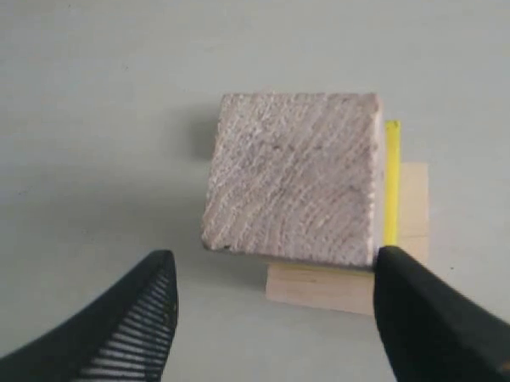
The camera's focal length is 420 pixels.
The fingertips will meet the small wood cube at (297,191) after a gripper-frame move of 0.3 inches to the right, 0.9 inches up and 0.5 inches forward.
